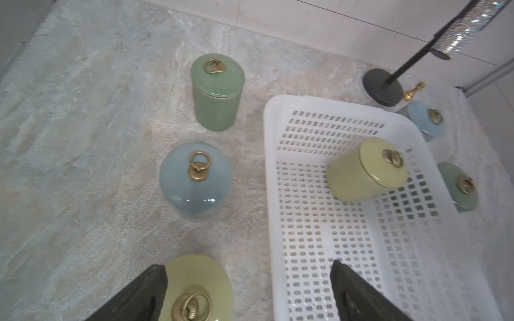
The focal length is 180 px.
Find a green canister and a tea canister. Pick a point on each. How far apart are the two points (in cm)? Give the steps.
Green canister: pixel (216, 72), depth ≈ 25.2 cm
Tea canister: pixel (370, 171), depth ≈ 24.2 cm
Difference across the image ≈ 24.6 cm
Depth difference = 25.2 − 24.2 = 1.0 cm
Total distance = √(difference across the image² + depth difference²) = √(24.6² + 1.0²) = 24.6 cm
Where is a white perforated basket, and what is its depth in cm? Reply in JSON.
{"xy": [395, 235], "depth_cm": 29.0}
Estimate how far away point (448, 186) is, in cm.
30.0
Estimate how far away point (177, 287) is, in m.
0.153
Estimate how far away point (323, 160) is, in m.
0.337
